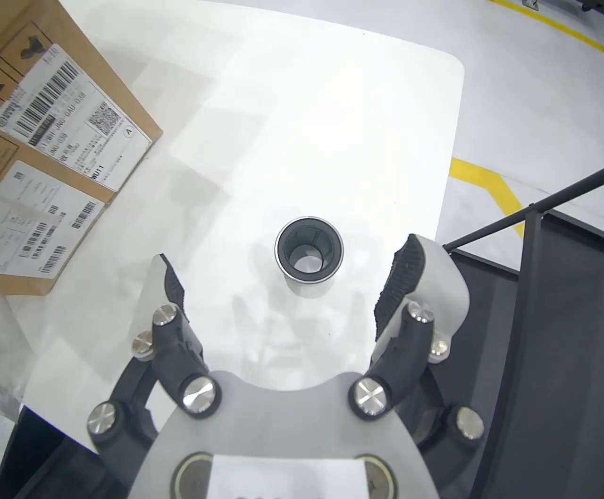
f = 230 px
* **lens-to-table @ (x=283, y=117) distance:** 27 centimetres
* **farthest of pixel (x=438, y=64) and the short hollow cylinder @ (x=309, y=258):** pixel (x=438, y=64)
* **pixel (x=438, y=168) distance from the short hollow cylinder @ (x=309, y=258):** 18 centimetres
* **farther object (pixel (x=408, y=268) | pixel (x=325, y=160)):** pixel (x=325, y=160)
